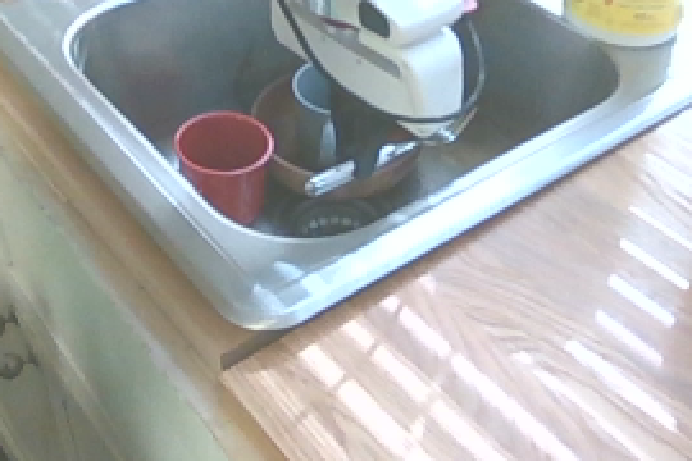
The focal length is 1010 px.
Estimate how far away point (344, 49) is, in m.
0.785
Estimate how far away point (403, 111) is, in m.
0.748
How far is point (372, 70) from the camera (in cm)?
76.3
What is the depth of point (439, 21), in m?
0.709
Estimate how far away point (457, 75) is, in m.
0.731
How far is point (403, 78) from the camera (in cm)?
73.2
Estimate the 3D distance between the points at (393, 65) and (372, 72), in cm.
2.7
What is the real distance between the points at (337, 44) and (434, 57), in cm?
10.3
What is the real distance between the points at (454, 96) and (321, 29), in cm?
12.9
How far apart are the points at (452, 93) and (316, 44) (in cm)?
13.5
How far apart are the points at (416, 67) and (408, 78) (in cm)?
1.1
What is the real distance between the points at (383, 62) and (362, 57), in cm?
2.2
